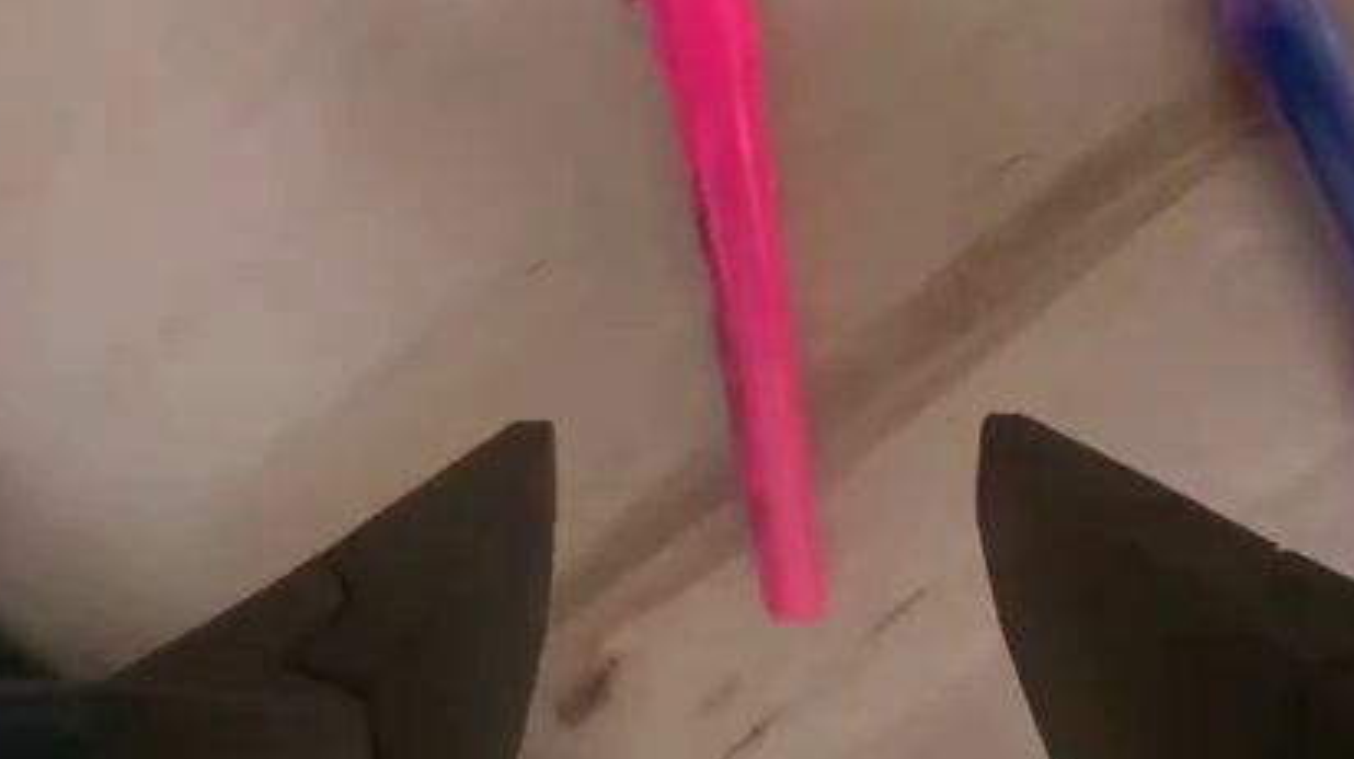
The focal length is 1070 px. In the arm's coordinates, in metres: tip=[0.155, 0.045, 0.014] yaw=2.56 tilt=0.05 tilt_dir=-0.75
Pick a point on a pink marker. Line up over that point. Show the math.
Pink marker: pixel (708, 142)
Spot straight below the gripper: (767, 359)
Offset right in the image ≈ -0.008 m
Offset up in the image ≈ 0.027 m
Image right, in the arm's axes = (cos(yaw), sin(yaw)) = (cos(2.56), sin(2.56)) = (-0.836, 0.549)
Image up, in the arm's axes = (-sin(yaw), cos(yaw)) = (-0.549, -0.836)
Move = offset right × image right + offset up × image up = -0.008 × (-0.836, 0.549) + 0.027 × (-0.549, -0.836) = (-0.008, -0.027) m
Target = tip + move = (0.155, 0.045) + (-0.008, -0.027) = (0.147, 0.018) m
Length of the move = √((-0.008)² + (-0.027)²) = 0.028 m
Lined up to begin with (within 0.02 m)? 0.028 ≥ 0.02, so no
